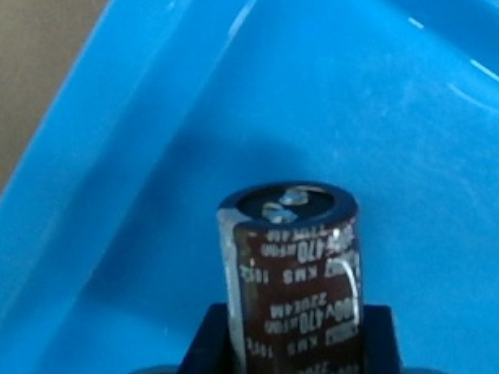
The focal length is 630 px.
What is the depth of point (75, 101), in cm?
12.3
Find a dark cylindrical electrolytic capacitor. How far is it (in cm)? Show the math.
Position in the image: (290, 339)
Opposite edges: (229, 338), (361, 331)
Size in pixels = sqrt((361 - 229)^2 + (338 - 331)^2) = 132 px
Actual size: about 2.8 cm
Depth = focal length * actual size / size in pixels = 630 * 2.8 / 132 = 13.4 cm
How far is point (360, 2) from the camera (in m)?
0.15
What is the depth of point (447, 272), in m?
0.17
